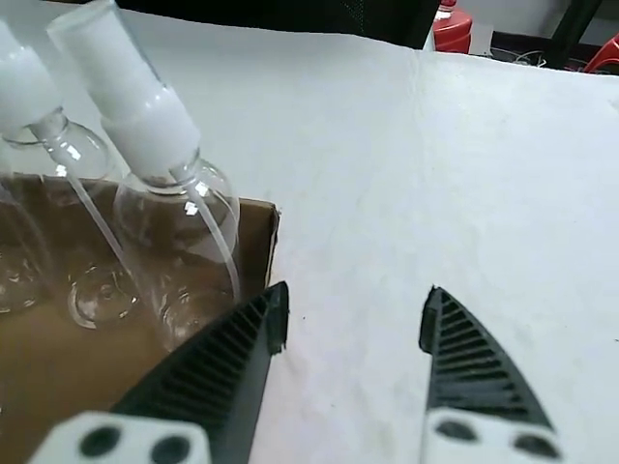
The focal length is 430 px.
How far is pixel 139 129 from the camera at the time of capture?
0.113m

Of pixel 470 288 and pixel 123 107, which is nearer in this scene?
pixel 123 107

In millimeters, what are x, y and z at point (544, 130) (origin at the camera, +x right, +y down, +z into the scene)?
(188, -85, 365)

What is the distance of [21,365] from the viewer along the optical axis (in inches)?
7.72

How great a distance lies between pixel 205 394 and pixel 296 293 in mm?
145

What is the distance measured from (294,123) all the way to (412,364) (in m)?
0.203

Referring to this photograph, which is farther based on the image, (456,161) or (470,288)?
(456,161)

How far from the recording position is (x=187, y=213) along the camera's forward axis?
5.38 inches

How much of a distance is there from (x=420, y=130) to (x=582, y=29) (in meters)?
1.654

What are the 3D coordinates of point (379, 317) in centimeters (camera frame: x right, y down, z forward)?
(3.3, 4.5, 23.0)

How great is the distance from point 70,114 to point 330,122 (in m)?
0.190

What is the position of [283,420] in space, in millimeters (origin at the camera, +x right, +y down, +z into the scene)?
(-15, 82, 191)

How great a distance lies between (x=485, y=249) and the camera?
0.884ft

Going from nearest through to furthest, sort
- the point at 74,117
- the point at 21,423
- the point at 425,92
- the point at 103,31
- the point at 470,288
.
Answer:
the point at 103,31, the point at 21,423, the point at 470,288, the point at 74,117, the point at 425,92

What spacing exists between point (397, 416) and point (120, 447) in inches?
5.94

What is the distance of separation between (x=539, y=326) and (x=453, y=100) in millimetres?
220

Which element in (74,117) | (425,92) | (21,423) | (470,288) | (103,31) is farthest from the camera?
(425,92)

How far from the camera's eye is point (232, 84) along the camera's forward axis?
36.2cm

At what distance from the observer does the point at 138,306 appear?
218 mm

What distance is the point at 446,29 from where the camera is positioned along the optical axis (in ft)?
3.759

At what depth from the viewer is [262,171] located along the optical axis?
29.6 centimetres

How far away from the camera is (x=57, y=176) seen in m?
0.150

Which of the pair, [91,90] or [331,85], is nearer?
[91,90]
